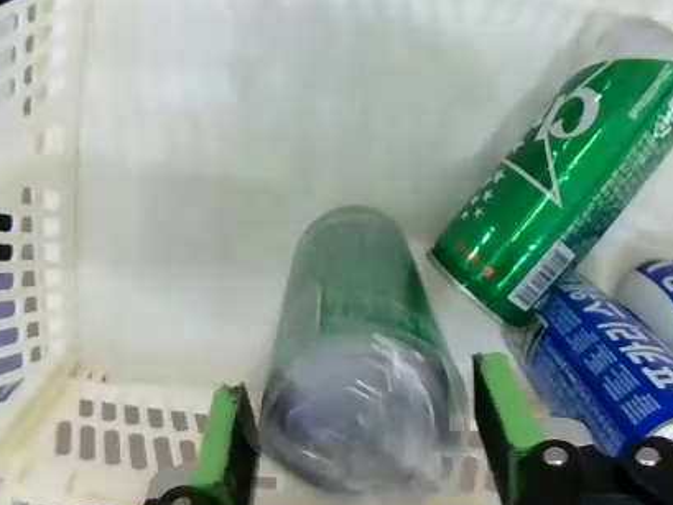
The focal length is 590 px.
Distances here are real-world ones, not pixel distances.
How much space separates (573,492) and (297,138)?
0.636 feet

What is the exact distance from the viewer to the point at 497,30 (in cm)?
23.8

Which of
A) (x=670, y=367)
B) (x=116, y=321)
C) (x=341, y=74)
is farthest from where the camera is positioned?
(x=116, y=321)

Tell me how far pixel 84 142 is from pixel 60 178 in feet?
0.065

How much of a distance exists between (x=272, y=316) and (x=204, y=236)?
0.049 metres

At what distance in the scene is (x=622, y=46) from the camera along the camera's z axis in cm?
20.6

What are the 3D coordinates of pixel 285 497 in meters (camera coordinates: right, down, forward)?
(-0.020, 0.096, 0.218)

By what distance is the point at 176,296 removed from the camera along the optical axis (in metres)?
0.274

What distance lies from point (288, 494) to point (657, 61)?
219 millimetres

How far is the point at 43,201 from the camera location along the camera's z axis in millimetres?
236

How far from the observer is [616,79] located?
0.202 m

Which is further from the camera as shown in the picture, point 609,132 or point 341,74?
point 341,74

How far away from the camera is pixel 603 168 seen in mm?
202

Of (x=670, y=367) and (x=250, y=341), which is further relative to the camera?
(x=250, y=341)

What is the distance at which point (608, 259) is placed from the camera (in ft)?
0.892

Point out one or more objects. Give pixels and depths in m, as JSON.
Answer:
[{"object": "blurred green can", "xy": [351, 339], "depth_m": 0.129}]

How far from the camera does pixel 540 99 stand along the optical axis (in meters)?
0.248

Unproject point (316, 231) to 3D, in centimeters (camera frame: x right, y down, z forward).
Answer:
(-0.8, -0.9, 24.2)
